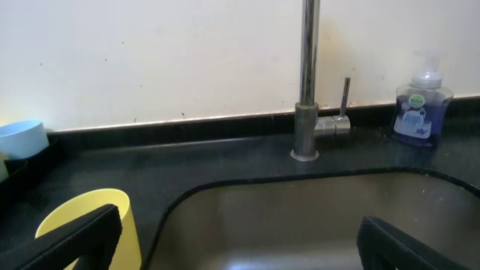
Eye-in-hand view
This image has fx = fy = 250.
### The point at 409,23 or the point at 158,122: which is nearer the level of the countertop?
The point at 158,122

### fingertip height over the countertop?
About 16 centimeters

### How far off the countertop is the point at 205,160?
About 0 centimeters

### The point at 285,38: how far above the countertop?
About 18 centimeters

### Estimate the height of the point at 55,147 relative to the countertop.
About 3 centimeters

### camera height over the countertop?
About 24 centimeters

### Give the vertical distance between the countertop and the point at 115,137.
About 3 centimeters

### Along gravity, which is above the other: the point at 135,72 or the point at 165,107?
The point at 135,72

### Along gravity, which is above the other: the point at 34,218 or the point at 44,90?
The point at 44,90

